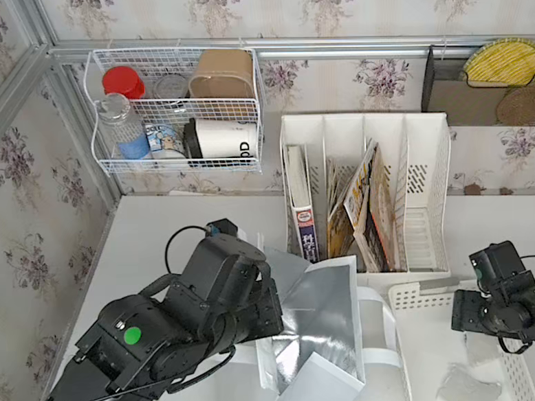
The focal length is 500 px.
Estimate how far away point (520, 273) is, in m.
0.688
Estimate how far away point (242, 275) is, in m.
0.478
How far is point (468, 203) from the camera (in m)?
1.234
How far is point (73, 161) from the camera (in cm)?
109.6
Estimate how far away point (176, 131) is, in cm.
97.0
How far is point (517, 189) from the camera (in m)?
1.270
